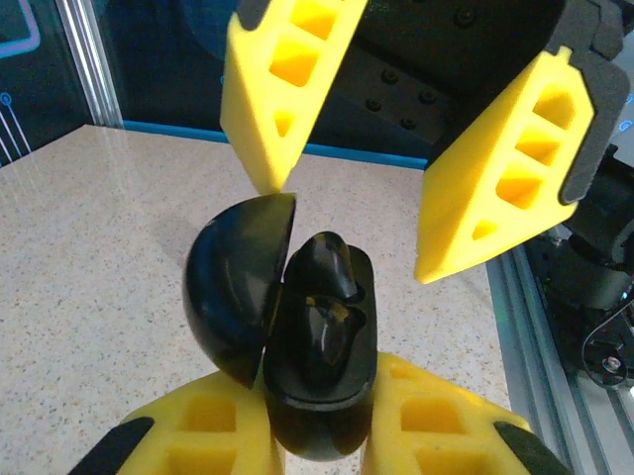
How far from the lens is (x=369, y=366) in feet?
0.217

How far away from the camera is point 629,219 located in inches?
11.53

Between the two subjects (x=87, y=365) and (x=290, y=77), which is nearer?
(x=290, y=77)

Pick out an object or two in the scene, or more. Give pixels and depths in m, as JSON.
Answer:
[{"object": "charging case", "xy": [317, 396], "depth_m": 0.060}]

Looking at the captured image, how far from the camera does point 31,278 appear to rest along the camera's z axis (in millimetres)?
398

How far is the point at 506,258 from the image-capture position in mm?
467

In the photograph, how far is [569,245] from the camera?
373 millimetres

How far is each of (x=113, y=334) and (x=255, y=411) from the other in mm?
337

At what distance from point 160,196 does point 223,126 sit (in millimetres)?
470

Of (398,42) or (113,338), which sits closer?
(398,42)

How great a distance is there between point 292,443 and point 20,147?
744mm

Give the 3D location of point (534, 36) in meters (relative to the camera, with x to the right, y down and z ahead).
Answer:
(0.060, -0.055, 0.105)

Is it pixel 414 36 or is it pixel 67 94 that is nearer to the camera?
pixel 414 36

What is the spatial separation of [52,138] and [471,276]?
0.711 meters

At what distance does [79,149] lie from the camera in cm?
64.0

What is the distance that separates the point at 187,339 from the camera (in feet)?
1.130

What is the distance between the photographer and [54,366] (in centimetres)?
31.8

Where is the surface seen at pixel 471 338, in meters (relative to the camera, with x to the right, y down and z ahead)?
(0.143, 0.095, 0.356)
